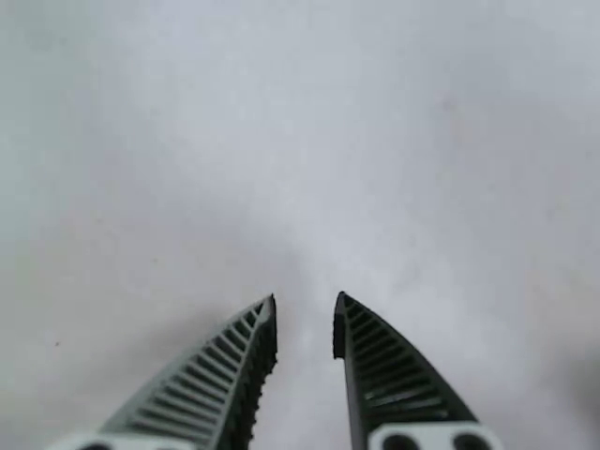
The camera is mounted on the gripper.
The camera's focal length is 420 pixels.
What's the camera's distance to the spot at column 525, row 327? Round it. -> about 15 cm
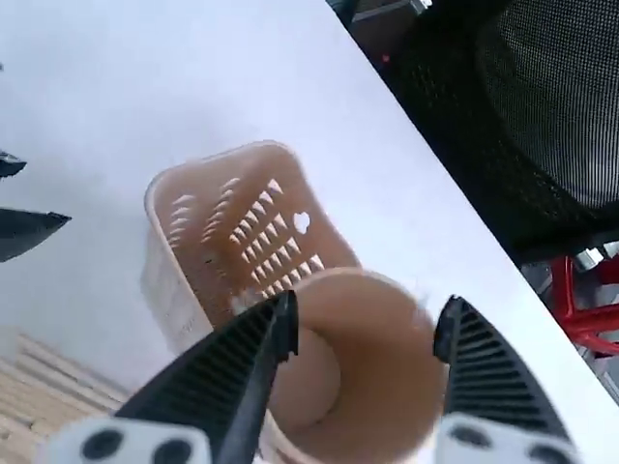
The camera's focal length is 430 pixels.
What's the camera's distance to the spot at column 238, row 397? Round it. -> about 9 cm
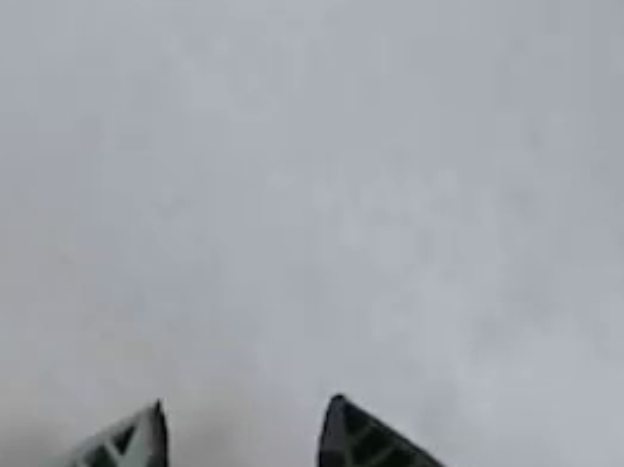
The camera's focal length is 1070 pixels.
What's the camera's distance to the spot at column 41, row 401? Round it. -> about 14 cm
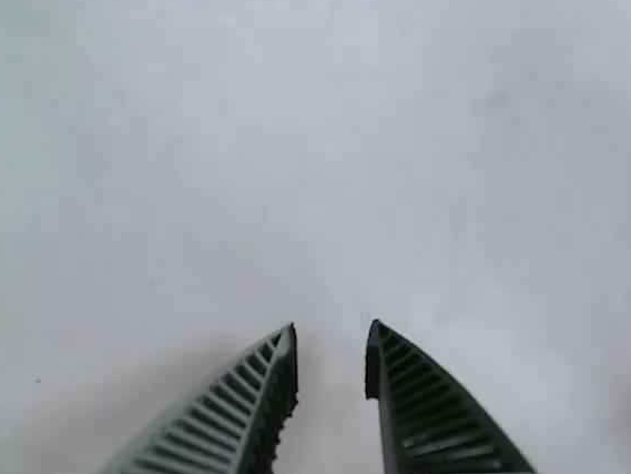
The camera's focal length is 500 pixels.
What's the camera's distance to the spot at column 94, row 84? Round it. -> about 16 cm
